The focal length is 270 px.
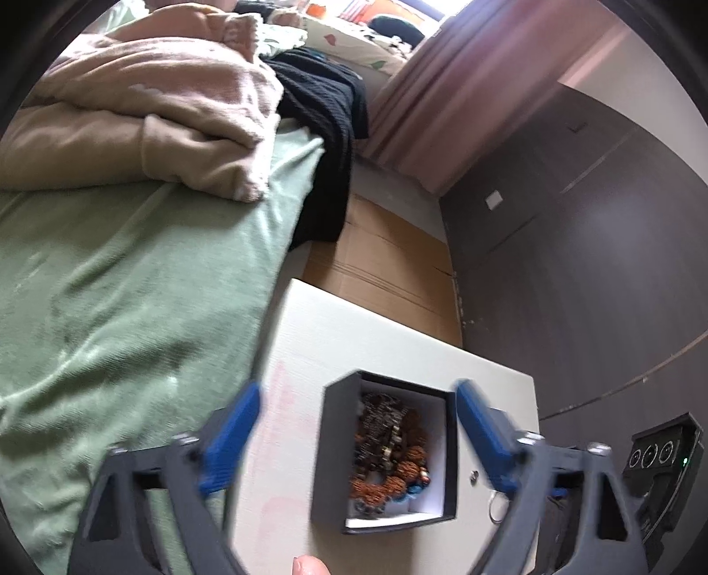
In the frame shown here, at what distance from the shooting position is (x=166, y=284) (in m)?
0.19

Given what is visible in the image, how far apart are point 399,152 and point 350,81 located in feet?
2.21

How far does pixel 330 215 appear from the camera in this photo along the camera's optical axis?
31.05 inches

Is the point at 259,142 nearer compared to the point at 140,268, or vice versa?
the point at 140,268

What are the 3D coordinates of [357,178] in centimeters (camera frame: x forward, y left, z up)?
(126.2, -0.7, 64.8)

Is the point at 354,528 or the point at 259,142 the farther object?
the point at 259,142

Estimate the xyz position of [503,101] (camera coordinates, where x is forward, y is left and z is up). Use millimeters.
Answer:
(926, -745, 1038)

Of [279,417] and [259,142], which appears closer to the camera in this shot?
[279,417]

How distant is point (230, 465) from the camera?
0.07 meters

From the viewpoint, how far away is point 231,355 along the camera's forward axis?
0.20 meters

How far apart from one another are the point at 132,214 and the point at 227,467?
251 mm

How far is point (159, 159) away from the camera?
183mm

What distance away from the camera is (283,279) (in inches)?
31.06

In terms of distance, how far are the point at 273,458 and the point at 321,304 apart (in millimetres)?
148

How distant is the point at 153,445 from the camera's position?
13.2 centimetres

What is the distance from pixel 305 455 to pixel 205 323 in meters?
0.13

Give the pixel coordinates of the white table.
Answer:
(482, 381)

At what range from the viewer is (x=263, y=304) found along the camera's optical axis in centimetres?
24.2
